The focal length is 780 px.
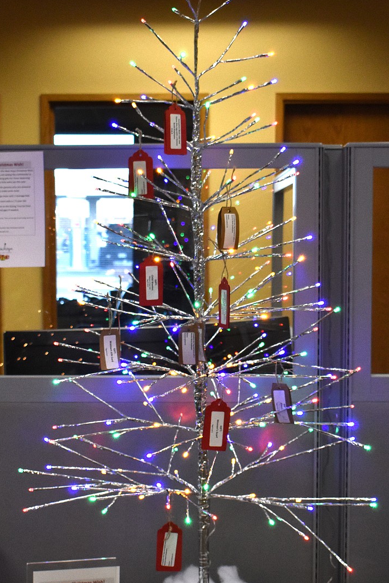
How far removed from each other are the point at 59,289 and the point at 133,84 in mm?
2216

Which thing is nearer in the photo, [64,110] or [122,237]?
[122,237]

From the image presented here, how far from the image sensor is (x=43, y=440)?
188cm

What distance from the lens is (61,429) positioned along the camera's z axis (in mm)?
1888

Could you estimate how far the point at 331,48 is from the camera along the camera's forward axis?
3.90 metres

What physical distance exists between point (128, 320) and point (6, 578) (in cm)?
71

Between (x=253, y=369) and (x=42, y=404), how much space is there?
0.52m

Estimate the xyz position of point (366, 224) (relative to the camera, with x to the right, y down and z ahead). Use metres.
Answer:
(0.41, -0.16, 1.90)

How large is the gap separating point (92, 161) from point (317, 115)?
230 cm

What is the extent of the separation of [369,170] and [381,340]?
42 cm

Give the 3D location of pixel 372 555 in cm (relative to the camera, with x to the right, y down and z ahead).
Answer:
(43, 65, 190)

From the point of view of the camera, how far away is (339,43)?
390 centimetres

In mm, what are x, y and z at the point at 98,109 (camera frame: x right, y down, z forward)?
(-477, -897, 3892)

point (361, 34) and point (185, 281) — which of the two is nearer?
point (185, 281)

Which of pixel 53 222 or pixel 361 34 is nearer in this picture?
pixel 53 222

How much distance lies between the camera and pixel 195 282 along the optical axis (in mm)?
1672

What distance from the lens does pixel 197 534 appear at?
6.16 ft

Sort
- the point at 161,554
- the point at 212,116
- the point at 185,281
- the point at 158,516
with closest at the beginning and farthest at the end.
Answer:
1. the point at 161,554
2. the point at 158,516
3. the point at 185,281
4. the point at 212,116

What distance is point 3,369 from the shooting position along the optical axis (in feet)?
6.29

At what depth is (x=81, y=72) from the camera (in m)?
3.87

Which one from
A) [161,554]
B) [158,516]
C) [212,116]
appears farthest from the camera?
[212,116]

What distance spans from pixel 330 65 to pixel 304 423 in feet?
8.50

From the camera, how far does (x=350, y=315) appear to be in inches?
74.7
